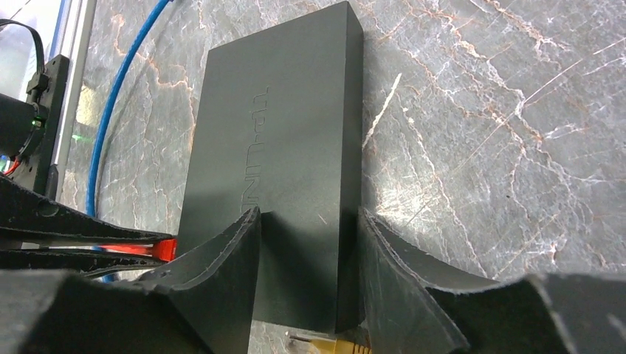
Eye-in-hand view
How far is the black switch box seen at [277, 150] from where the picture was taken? 15.8cm.
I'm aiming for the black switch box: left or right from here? Left.
